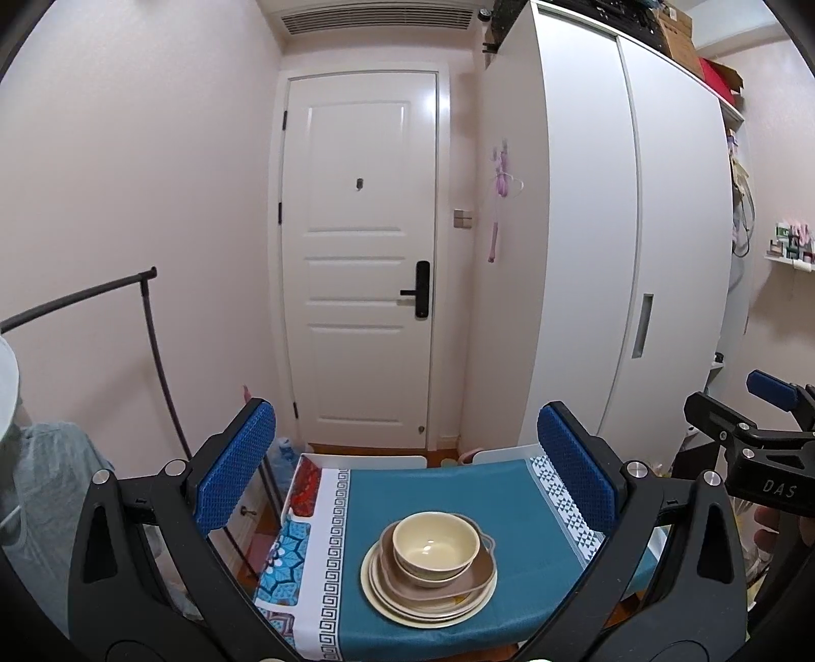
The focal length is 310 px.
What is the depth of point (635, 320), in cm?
71.1
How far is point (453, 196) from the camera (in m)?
1.33
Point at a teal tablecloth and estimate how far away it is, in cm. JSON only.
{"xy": [438, 489], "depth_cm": 52.8}
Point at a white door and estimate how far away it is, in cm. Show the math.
Location: (362, 255)
Edges: (281, 256), (431, 260)
Size in pixels = √((431 − 281)² + (260 − 256)²) = 150 px
Actual size ≈ 69.4 cm
Depth = focal length × actual size / size in pixels = 310 × 69.4 / 150 = 143.4 cm
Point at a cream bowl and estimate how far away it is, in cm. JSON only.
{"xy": [437, 545], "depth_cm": 37.0}
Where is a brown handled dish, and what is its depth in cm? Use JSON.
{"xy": [474, 581], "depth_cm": 31.0}
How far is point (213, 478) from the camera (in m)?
0.07
